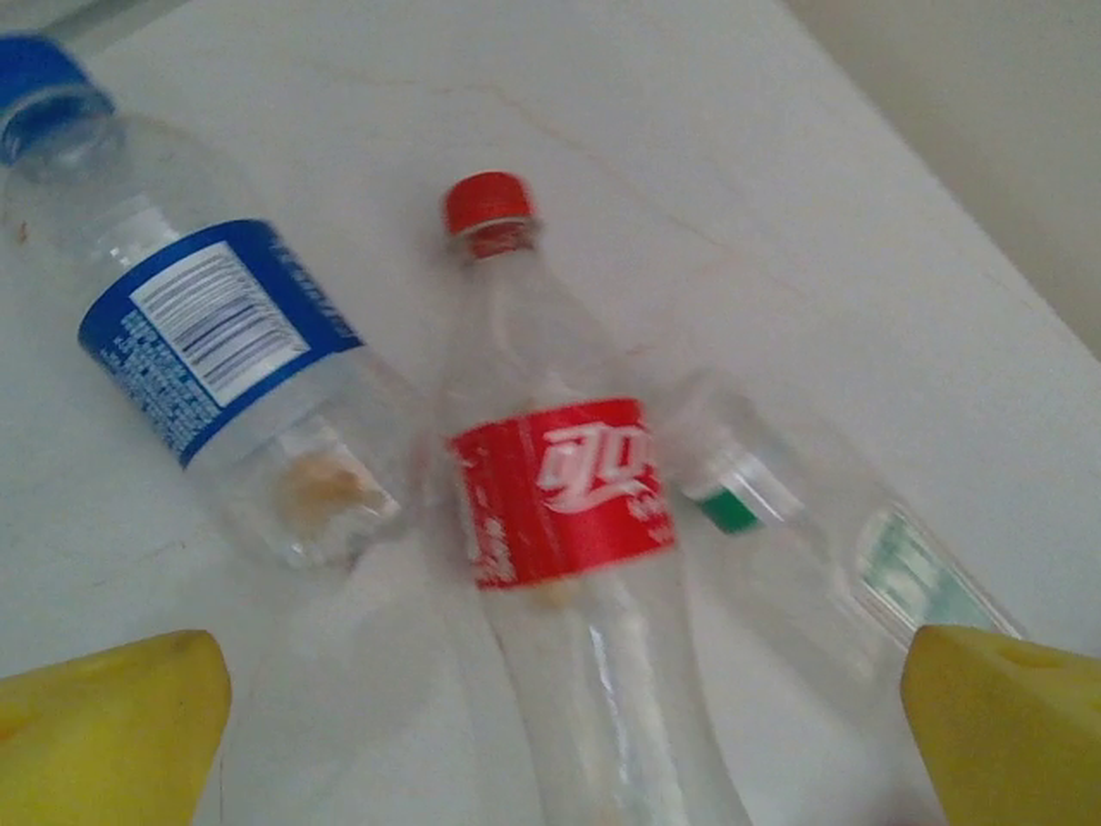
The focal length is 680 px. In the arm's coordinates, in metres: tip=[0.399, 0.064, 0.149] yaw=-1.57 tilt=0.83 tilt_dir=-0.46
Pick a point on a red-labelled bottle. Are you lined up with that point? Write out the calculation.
Red-labelled bottle: pixel (559, 499)
Spot straight below the gripper: (379, 630)
Offset right in the image ≈ 0.035 m
Offset up in the image ≈ 0.034 m
Image right, in the arm's axes = (cos(yaw), sin(yaw)) = (cos(-1.57), sin(-1.57)) = (0.001, -1.000)
Image up, in the arm's axes = (-sin(yaw), cos(yaw)) = (1.000, 0.001)
Move = offset right × image right + offset up × image up = 0.035 × (0.001, -1.000) + 0.034 × (1.000, 0.001) = (0.034, -0.035) m
Goal = tip + move = (0.399, 0.064) + (0.034, -0.035) = (0.433, 0.029) m
Distance to move = √(0.034² + (-0.035)²) = 0.049 m
Lined up (within 0.02 m)? 0.049 ≥ 0.02, so no
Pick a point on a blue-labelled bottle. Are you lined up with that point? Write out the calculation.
Blue-labelled bottle: pixel (207, 346)
Spot straight below the gripper: (379, 630)
Offset right in the image ≈ -0.053 m
Offset up in the image ≈ 0.065 m
Image right, in the arm's axes = (cos(yaw), sin(yaw)) = (cos(-1.57), sin(-1.57)) = (0.001, -1.000)
Image up, in the arm's axes = (-sin(yaw), cos(yaw)) = (1.000, 0.001)
Move = offset right × image right + offset up × image up = -0.053 × (0.001, -1.000) + 0.065 × (1.000, 0.001) = (0.065, 0.053) m
Goal = tip + move = (0.399, 0.064) + (0.065, 0.053) = (0.464, 0.117) m
Distance to move = √(0.065² + 0.053²) = 0.084 m
Lined up (within 0.02 m)? 0.084 ≥ 0.02, so no
